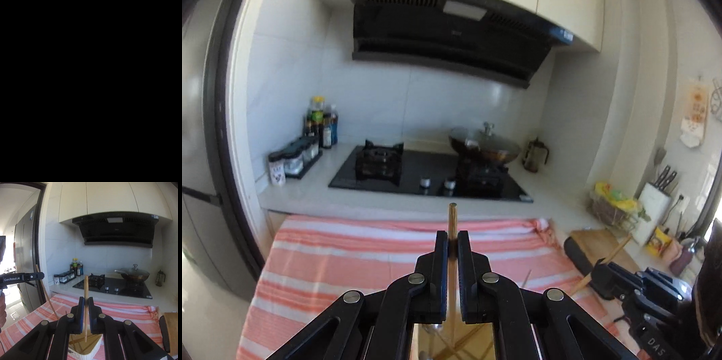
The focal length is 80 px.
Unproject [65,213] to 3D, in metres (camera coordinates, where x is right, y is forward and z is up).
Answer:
(-0.257, 0.783, 0.673)

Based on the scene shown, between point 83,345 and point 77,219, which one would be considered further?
point 77,219

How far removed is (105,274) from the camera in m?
1.123

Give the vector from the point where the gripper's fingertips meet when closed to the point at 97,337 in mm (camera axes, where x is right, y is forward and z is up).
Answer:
(37, 99, -188)

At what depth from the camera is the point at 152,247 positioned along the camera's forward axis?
2.659 feet

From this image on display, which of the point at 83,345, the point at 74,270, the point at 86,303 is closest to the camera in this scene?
the point at 86,303

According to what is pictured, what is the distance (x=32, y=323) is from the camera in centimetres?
35.0

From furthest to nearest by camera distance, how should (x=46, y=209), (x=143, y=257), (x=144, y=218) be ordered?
(x=143, y=257) > (x=46, y=209) > (x=144, y=218)

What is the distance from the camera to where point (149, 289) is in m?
0.679

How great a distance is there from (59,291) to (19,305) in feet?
6.285

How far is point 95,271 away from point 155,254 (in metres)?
0.883

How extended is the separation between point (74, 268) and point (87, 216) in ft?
2.309

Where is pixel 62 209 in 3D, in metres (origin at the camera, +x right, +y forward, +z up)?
(-0.309, 0.786, 0.767)

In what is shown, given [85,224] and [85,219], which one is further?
[85,224]

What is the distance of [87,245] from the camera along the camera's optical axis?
3.824ft

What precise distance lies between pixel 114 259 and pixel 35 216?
42.58 inches

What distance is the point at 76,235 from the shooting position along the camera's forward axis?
3.941ft

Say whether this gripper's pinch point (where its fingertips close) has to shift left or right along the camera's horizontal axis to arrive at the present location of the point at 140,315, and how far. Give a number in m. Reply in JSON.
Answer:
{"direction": "right", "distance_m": 0.352}

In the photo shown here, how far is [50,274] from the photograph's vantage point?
830 millimetres

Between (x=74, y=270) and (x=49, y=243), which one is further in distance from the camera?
(x=74, y=270)

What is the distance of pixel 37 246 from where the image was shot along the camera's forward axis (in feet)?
2.231

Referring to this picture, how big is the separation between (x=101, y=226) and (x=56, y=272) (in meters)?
0.727

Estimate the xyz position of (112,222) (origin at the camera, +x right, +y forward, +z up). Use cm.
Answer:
(25.1, 76.6, 52.0)

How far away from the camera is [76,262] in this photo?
1.176m

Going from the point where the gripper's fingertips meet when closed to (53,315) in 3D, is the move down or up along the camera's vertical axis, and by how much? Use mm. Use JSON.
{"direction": "down", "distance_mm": 247}

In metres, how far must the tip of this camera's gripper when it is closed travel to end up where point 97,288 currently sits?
0.648

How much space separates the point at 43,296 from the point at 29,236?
0.738 m
